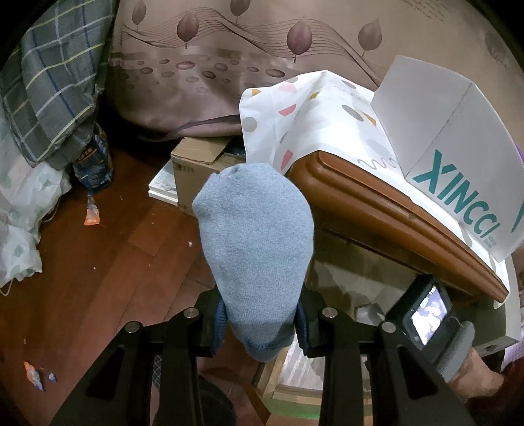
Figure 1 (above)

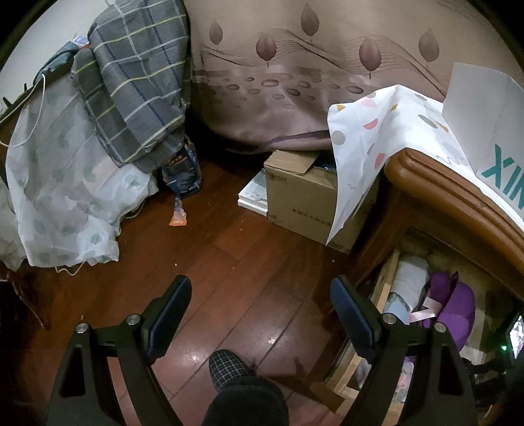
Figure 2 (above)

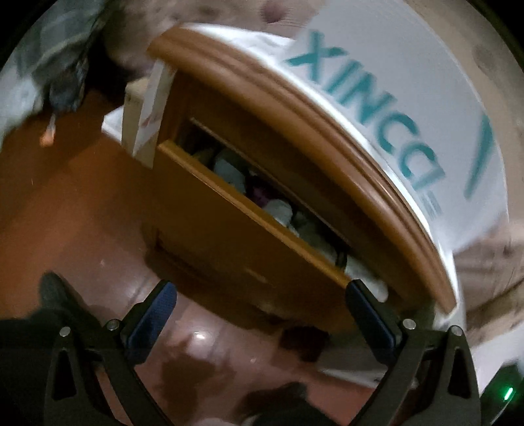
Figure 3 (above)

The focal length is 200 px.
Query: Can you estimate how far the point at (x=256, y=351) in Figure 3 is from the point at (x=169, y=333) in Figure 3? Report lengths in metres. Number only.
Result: 0.246
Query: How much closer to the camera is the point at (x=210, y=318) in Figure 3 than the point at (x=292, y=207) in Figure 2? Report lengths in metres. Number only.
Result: 0.130
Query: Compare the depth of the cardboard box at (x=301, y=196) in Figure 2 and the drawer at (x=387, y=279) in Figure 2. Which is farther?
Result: cardboard box
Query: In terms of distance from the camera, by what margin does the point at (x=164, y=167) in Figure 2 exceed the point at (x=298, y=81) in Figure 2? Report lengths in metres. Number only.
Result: 0.243
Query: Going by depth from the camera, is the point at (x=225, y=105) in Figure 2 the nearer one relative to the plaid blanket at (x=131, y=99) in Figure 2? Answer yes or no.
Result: No
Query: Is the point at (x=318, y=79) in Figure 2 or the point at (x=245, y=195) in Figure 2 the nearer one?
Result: point at (x=318, y=79) in Figure 2
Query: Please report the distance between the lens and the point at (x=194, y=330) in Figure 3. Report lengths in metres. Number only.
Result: 0.434
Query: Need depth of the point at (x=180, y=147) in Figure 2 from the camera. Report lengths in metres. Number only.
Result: 0.639
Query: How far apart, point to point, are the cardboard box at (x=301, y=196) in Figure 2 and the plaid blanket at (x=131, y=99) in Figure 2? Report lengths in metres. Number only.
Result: 0.622
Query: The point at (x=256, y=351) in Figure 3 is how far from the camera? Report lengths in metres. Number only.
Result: 0.485
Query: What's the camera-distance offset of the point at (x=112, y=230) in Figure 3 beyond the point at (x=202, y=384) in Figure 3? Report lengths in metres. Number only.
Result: 0.061
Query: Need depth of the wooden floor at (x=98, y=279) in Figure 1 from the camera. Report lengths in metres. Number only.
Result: 0.444
